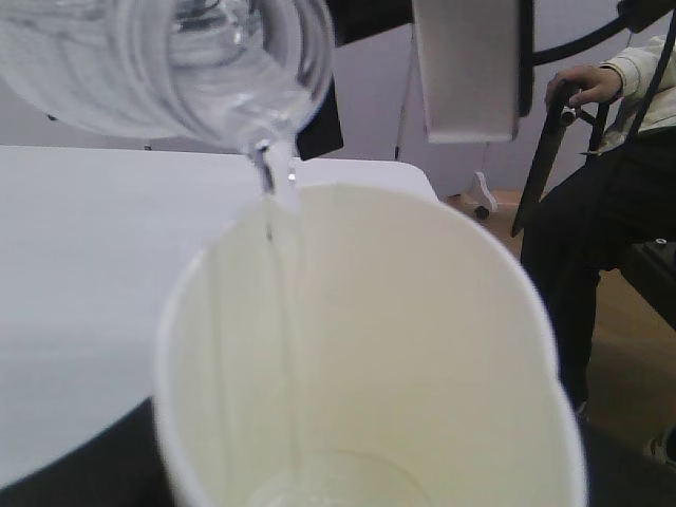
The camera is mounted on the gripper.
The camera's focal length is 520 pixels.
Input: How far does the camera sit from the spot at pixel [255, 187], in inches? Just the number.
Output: 17.3
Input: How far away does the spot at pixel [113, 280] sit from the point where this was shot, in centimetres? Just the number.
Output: 31.6
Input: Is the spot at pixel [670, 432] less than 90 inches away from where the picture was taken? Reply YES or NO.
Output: YES
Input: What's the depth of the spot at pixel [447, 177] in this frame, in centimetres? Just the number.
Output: 167.0
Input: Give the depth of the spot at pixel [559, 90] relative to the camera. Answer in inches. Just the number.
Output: 34.7
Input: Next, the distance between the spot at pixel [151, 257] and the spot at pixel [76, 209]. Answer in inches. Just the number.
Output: 3.5
